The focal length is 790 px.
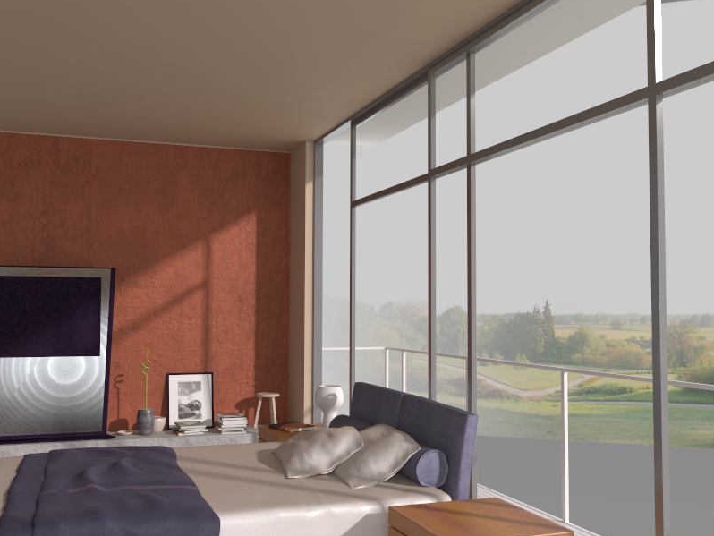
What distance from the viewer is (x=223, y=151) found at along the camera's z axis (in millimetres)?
8273

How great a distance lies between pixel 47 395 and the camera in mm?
7144

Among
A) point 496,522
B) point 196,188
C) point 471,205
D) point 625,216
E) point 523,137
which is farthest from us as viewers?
point 625,216

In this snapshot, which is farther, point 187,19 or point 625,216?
point 625,216

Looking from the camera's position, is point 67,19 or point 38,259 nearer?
point 67,19

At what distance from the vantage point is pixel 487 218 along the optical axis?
2438 centimetres

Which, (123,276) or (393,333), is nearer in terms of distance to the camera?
(123,276)

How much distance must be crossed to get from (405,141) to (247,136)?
18.0 meters

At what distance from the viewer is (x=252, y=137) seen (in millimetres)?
7816

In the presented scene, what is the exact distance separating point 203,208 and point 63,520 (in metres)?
5.18

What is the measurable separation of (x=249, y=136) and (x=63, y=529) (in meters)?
5.12

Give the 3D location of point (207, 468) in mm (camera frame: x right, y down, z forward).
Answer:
(-843, 1127, 4463)

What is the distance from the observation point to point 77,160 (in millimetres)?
7769

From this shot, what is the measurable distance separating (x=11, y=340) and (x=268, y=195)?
290 cm

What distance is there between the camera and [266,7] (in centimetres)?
446

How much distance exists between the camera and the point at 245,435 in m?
7.62

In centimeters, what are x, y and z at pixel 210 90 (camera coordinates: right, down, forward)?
(-114, -138, 616)

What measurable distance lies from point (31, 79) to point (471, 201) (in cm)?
340

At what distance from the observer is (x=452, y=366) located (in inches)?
965

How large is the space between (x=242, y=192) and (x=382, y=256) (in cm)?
1725

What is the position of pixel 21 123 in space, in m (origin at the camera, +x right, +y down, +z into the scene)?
(-3.07, -1.33, 7.24)

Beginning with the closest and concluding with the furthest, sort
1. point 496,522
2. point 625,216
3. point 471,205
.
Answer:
1. point 496,522
2. point 471,205
3. point 625,216

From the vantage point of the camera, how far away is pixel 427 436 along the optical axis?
4352mm
